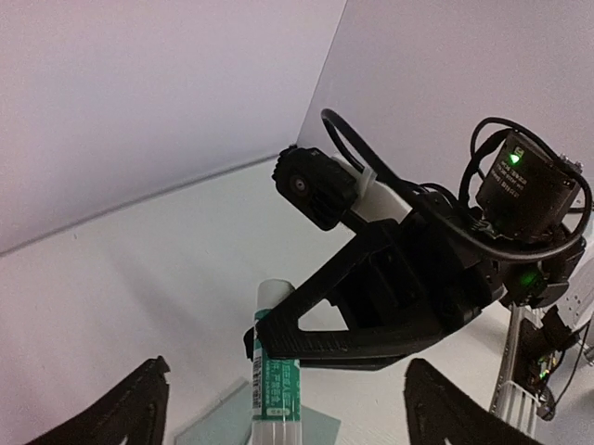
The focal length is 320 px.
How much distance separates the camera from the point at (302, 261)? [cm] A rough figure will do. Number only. 55
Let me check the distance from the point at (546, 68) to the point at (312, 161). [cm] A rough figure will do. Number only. 63
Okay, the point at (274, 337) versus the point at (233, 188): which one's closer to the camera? point at (274, 337)
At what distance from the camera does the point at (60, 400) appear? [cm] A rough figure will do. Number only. 25
